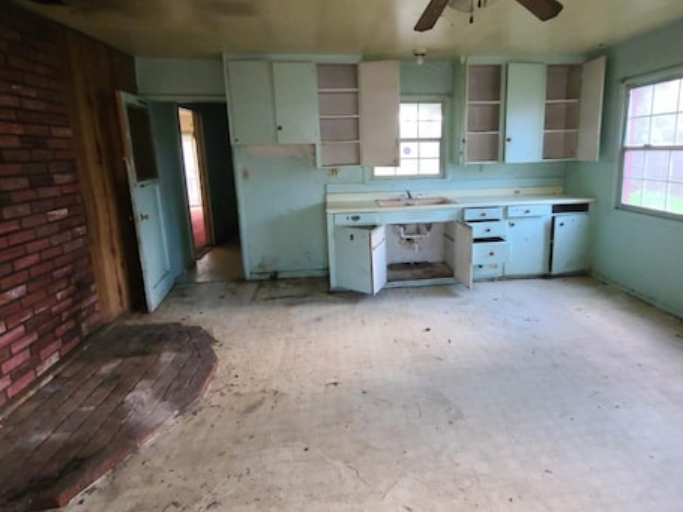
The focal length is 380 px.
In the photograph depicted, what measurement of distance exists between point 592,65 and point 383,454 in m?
4.06

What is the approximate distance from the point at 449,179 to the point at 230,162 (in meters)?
3.99

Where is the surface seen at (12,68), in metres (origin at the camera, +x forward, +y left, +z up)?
(2.53, 1.97, 1.16)

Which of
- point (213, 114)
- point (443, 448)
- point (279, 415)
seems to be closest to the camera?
point (443, 448)

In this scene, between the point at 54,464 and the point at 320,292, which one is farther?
the point at 320,292

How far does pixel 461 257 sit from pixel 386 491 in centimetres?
249

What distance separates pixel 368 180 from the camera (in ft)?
14.1

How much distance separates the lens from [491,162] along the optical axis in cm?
404

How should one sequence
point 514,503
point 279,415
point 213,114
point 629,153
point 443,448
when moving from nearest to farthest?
point 514,503, point 443,448, point 279,415, point 629,153, point 213,114

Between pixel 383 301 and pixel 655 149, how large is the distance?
112 inches

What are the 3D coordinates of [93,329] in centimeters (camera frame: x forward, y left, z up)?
(335, 188, -54)

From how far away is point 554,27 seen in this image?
279 centimetres

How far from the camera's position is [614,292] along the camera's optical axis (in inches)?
140

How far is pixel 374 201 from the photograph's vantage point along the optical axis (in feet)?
13.8

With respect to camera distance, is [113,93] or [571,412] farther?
[113,93]

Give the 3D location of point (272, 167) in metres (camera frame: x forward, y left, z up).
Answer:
(4.26, 0.72, 0.99)

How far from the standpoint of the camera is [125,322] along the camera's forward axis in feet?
11.9

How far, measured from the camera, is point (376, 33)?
308cm

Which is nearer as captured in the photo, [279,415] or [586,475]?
[586,475]

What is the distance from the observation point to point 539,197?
4.11 metres

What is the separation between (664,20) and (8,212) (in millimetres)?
4748

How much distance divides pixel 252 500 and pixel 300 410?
574 millimetres

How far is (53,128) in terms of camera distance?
9.44 ft
